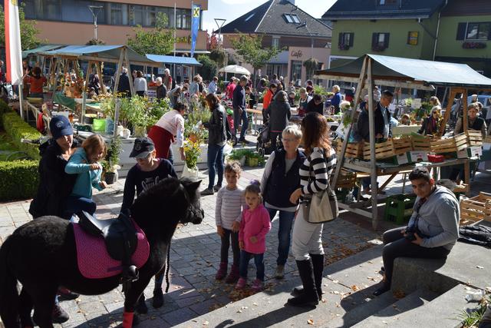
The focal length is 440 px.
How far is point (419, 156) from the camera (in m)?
7.53
